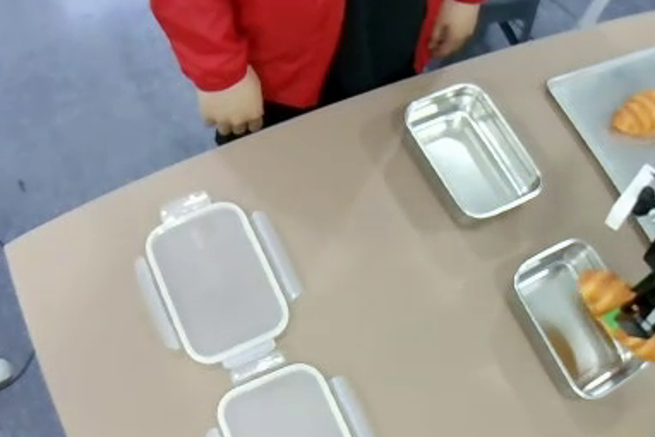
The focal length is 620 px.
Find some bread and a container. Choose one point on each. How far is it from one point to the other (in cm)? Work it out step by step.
Bread: at (645, 117), depth: about 86.8 cm
Container: at (474, 160), depth: about 83.2 cm
Difference across the image: about 29.1 cm
Depth difference = 86.8 - 83.2 = 3.6 cm
Straight-line distance = sqrt(difference across the image^2 + depth difference^2) = sqrt(29.1^2 + 3.6^2) = 29.3 cm
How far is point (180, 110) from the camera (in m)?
1.77
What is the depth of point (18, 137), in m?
1.67
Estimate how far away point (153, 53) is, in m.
1.82
